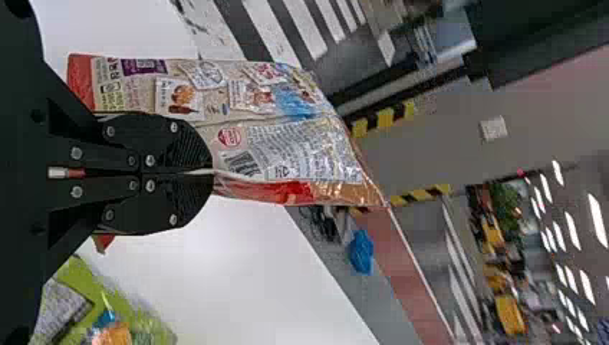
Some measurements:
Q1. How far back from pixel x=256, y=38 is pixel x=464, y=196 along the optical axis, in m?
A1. 7.21 m.

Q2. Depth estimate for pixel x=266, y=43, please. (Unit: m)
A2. 2.26 m.

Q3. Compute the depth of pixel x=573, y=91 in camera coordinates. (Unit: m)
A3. 1.72 m.

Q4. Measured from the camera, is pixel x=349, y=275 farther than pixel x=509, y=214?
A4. No.

